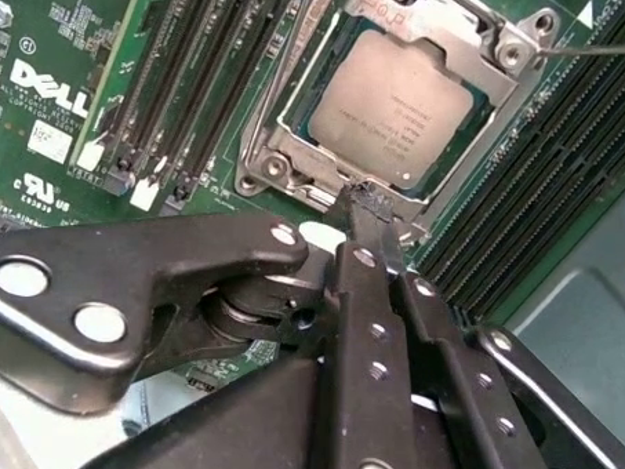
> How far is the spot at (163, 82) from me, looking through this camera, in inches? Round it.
roughly 7 in
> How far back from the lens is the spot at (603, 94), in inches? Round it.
roughly 7 in
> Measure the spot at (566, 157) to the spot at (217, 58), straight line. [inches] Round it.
roughly 5 in
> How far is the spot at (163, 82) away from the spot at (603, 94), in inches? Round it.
roughly 6 in
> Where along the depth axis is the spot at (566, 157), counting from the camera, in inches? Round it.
roughly 7 in
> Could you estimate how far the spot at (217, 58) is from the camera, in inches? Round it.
roughly 7 in
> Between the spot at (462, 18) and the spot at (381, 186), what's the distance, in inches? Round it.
roughly 2 in
